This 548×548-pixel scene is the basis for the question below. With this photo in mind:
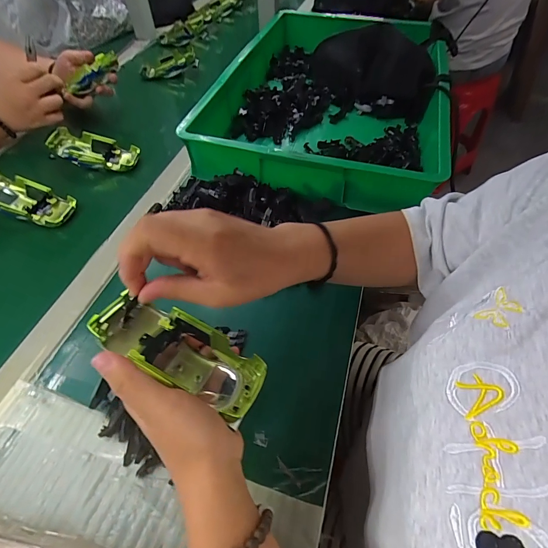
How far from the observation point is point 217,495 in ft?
0.66

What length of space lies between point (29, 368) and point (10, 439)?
66 millimetres

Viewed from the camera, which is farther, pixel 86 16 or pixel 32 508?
pixel 86 16

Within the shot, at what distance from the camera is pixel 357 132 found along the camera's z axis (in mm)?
593

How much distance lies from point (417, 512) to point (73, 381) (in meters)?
0.32

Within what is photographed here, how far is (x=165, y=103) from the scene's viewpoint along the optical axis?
74.3 cm

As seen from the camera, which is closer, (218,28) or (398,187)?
(398,187)

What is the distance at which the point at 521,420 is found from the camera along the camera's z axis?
0.572 feet

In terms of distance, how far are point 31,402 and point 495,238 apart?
0.44m

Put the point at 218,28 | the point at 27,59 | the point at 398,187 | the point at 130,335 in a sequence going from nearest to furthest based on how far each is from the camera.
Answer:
the point at 130,335 < the point at 398,187 < the point at 27,59 < the point at 218,28

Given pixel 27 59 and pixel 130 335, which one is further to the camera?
pixel 27 59

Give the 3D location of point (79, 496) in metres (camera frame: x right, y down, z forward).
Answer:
(-0.159, 0.181, 0.274)

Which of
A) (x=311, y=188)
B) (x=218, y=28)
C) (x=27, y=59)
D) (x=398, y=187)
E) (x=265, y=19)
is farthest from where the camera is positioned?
(x=218, y=28)

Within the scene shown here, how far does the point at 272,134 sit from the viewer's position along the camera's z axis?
22.35 inches

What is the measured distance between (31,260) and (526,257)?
819mm

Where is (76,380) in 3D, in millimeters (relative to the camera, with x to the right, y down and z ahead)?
(-200, 107, 337)

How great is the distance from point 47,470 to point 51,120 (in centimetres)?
54.5

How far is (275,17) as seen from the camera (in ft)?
2.46

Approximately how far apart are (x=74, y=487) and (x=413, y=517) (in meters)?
0.26

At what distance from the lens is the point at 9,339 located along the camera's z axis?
697 mm

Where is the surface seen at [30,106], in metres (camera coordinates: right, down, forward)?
(-0.400, -0.276, 0.537)

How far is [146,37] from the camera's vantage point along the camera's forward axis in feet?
2.70

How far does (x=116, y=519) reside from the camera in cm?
26.5
